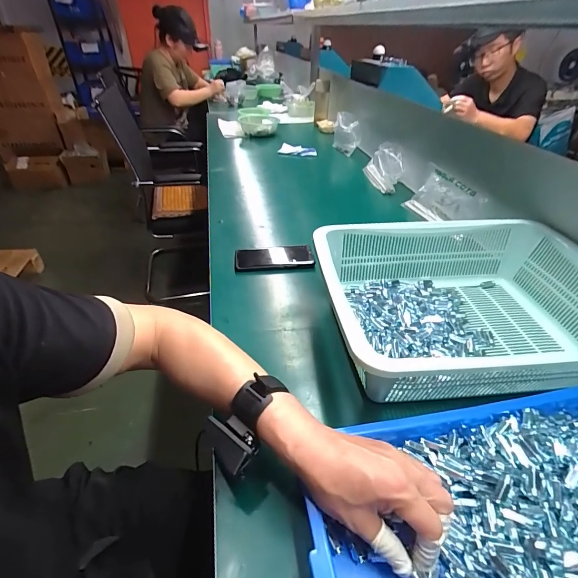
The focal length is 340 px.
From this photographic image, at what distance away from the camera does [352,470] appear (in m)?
0.29

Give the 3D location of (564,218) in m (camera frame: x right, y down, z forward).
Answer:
(0.445, -0.113, 0.541)

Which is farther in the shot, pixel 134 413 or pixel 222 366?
pixel 134 413

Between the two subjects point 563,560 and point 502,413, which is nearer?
point 563,560

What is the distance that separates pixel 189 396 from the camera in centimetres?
124.6

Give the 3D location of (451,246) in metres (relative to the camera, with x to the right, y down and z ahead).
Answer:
(0.298, -0.078, 0.618)

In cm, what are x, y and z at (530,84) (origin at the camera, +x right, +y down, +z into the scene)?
(99.2, -84.0, 137.9)

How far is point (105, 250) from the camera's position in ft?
6.78

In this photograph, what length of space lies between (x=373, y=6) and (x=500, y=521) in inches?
45.66

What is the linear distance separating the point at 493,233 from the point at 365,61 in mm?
1088

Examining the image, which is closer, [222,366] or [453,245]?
[222,366]

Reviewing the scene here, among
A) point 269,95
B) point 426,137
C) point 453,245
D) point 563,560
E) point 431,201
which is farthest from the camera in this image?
point 269,95

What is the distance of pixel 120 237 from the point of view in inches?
80.67

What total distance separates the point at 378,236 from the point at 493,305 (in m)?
0.25

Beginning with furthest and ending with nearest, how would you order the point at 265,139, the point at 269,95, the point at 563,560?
the point at 269,95 → the point at 265,139 → the point at 563,560

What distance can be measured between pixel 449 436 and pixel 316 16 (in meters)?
1.46

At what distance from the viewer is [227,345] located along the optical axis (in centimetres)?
38.9

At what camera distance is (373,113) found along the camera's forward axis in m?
1.28

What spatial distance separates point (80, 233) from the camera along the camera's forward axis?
6.785 feet

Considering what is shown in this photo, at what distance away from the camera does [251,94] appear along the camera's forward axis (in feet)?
6.67

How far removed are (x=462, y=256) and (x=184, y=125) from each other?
2129 mm

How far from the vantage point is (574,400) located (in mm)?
415

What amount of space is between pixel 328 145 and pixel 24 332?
1381 mm
